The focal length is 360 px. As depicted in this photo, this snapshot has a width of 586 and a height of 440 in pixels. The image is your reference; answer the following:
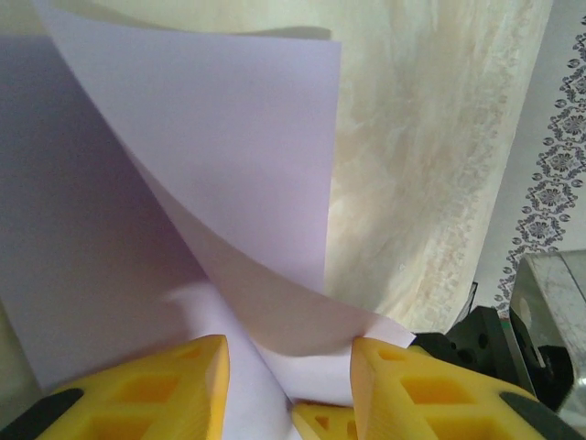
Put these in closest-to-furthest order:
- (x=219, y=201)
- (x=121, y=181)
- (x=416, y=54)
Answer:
(x=121, y=181), (x=219, y=201), (x=416, y=54)

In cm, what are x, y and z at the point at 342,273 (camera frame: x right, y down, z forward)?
(2.6, 2.3, 16.8)

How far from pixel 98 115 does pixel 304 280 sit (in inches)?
3.80

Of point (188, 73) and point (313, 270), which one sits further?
point (313, 270)

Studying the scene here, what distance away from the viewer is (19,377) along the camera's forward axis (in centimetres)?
6.5

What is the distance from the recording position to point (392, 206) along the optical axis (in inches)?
7.74

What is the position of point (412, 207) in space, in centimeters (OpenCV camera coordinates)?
(7.9, -1.0, 22.7)

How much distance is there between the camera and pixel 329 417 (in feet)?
0.47

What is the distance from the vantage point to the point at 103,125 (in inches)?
2.54

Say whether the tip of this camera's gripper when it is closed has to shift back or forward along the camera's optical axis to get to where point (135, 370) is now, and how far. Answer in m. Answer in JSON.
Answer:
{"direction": "back", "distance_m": 0.022}

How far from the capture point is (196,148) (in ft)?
0.27

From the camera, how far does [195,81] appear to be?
0.253 ft

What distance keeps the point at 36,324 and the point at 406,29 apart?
16.5cm

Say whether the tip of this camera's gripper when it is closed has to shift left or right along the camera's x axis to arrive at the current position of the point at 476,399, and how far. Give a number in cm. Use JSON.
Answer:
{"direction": "right", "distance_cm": 3.2}

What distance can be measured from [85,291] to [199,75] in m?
0.05

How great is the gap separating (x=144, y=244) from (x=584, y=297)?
12.2cm

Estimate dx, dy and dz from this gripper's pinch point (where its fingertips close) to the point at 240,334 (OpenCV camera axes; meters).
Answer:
(-0.016, 0.001, 0.022)

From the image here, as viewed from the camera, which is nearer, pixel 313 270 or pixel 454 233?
pixel 313 270

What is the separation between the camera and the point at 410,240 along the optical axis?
244 millimetres

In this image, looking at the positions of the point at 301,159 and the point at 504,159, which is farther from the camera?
the point at 504,159

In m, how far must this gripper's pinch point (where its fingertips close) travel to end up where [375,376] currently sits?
0.03

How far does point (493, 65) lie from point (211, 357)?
0.34 meters

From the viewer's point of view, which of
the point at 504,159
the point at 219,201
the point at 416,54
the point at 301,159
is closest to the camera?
the point at 219,201

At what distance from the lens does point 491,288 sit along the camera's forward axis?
26.86 inches

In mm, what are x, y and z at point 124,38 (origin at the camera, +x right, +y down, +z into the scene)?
(-29, -33, 63)

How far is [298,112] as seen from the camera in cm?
10.9

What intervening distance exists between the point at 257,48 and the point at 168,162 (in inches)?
1.46
